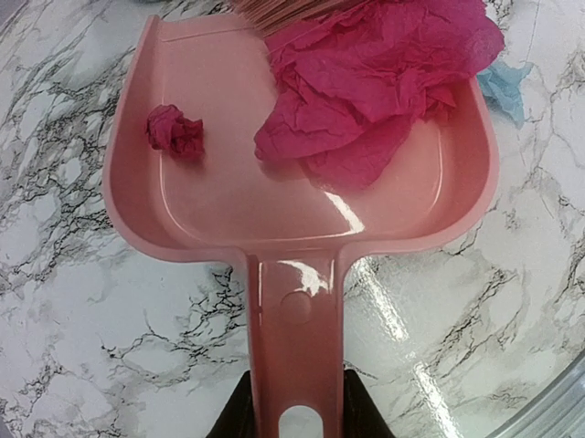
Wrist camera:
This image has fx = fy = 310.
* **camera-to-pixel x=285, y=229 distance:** 11.4 centimetres
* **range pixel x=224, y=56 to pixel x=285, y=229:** 8.2 centimetres
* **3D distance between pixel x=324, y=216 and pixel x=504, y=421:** 23.3 centimetres
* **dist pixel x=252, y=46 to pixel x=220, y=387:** 20.7 centimetres
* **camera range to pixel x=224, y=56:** 12.1 centimetres
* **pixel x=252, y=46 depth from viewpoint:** 12.0 centimetres
